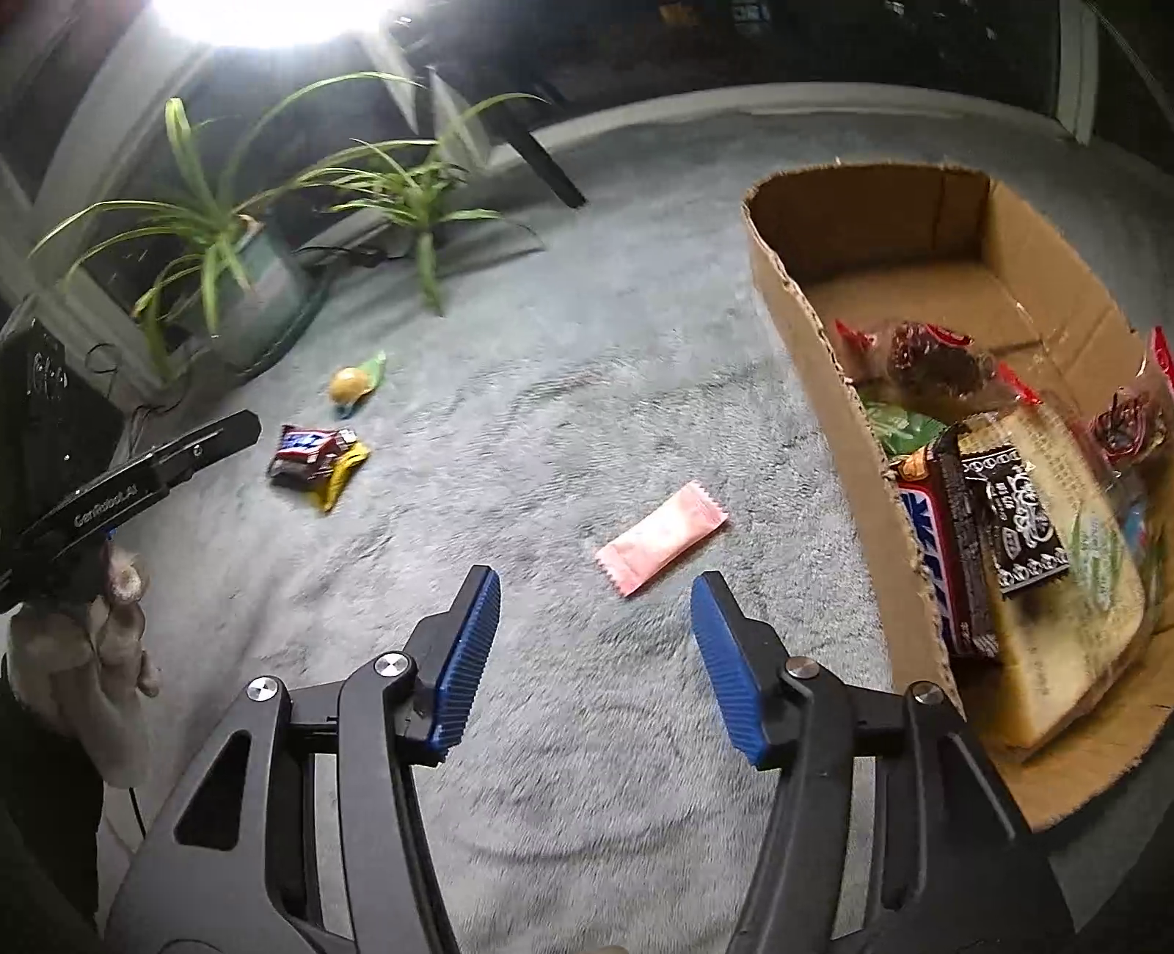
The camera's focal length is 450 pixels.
Query: To drag the bar toward the middle of the image, which side of it do you hold, left or right?
(1) right (2) left
Result: (1) right
Query: Which side of the bar would you tap to send it away from the middle of the picture, left or right?
(1) right (2) left
Result: (1) right
